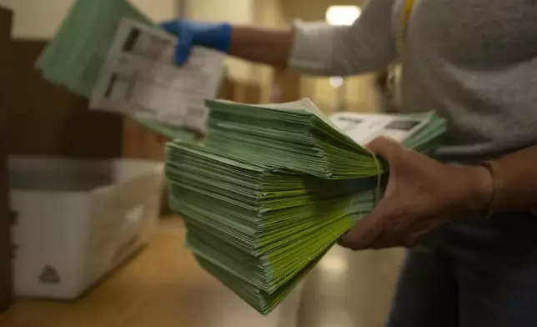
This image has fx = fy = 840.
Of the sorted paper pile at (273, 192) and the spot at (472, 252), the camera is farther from the spot at (472, 252).
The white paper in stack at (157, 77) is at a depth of 131.4 cm.
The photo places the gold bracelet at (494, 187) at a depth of 94.6 cm.
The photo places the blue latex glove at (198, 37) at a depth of 130.7 cm.
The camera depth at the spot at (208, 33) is 131.0 cm.
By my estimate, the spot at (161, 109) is 130.8 cm from the camera.
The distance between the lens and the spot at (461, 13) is 101.5 cm.
